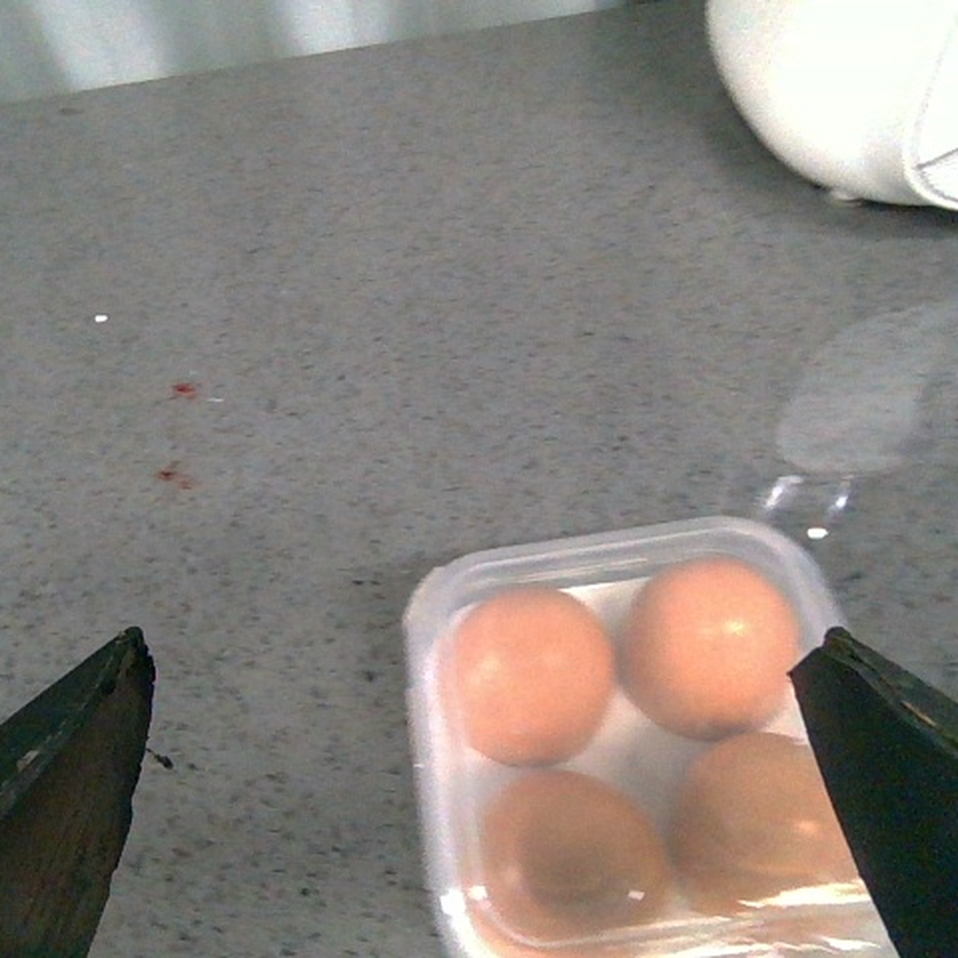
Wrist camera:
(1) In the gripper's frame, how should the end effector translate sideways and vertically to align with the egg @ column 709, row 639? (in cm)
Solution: 6.1 to the right, 4.8 down
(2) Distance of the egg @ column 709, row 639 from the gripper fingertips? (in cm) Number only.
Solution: 9.8
